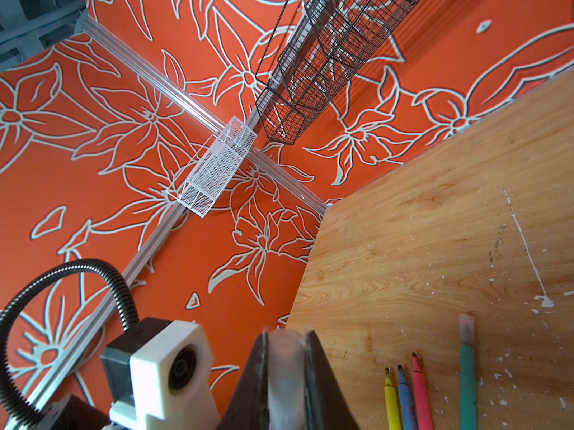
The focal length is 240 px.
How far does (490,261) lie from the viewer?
0.331 metres

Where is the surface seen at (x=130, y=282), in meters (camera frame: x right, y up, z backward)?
(-0.369, -0.148, -0.573)

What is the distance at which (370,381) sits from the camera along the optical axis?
1.271ft

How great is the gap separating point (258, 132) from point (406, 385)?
0.682 metres

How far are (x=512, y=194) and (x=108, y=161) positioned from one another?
869 mm

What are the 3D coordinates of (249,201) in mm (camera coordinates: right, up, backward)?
(-127, 43, -817)

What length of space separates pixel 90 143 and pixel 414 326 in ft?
2.736

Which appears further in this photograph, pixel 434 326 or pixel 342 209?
pixel 342 209

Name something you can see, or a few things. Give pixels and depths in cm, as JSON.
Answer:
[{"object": "teal pen", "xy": [467, 380], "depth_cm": 27.5}, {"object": "yellow pen", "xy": [390, 402], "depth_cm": 33.2}]

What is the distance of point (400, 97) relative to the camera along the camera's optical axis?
546 mm

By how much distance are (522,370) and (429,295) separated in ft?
0.438

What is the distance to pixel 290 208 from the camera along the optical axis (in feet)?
2.928

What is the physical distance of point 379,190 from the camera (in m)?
0.663

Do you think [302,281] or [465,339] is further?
[302,281]

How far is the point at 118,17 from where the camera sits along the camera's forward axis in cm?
66.7

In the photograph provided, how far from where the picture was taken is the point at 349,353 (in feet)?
1.478

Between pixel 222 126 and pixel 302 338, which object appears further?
pixel 222 126

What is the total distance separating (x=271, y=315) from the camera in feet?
2.423
